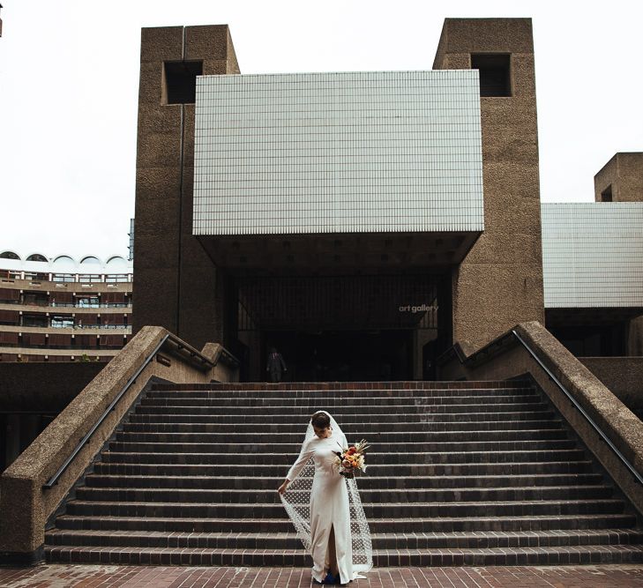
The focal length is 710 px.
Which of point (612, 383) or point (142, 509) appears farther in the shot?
point (612, 383)

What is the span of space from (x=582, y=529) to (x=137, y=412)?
6511mm

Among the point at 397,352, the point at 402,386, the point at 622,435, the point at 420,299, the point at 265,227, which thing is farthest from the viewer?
the point at 397,352

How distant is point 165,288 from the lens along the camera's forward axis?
18.8m

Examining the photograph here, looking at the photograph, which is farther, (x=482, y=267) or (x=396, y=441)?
(x=482, y=267)

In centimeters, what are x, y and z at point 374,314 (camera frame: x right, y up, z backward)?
(146, -56, -1967)

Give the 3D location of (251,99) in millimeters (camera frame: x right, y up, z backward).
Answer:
(-1641, 4592, -16766)

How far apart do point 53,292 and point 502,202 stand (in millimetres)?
60650

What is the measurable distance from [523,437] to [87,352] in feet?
213

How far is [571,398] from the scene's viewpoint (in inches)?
384

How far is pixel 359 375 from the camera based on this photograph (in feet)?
99.1

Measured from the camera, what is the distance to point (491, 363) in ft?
47.0

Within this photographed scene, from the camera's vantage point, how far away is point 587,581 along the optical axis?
6.58 metres

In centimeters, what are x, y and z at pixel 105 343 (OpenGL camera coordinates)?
(-2135, -488, -7031)

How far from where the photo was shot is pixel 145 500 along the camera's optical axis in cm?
871

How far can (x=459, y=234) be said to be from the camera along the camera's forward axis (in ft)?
54.1

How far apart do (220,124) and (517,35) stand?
8.74m

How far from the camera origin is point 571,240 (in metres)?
22.2

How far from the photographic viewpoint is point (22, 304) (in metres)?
68.9

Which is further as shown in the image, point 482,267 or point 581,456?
point 482,267

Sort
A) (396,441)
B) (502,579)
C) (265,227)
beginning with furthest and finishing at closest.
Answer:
(265,227), (396,441), (502,579)

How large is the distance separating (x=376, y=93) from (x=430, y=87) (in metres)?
1.29

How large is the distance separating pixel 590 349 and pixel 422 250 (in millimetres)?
11973
